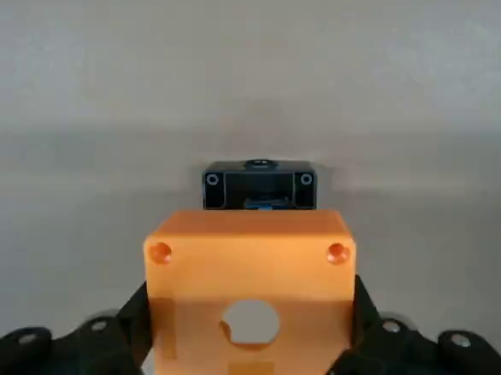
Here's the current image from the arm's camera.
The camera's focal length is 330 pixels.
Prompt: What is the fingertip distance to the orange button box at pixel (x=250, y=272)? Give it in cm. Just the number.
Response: 4.1

